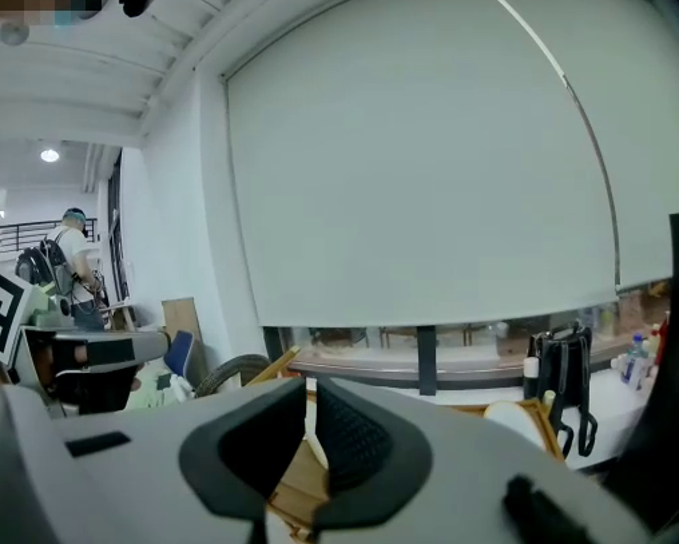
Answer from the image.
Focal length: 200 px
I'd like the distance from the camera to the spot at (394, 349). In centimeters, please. 117.1
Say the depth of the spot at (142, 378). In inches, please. 28.9
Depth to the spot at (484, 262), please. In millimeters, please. 656
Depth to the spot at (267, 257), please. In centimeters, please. 103.2
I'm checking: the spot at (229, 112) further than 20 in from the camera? Yes
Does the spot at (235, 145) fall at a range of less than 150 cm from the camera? Yes
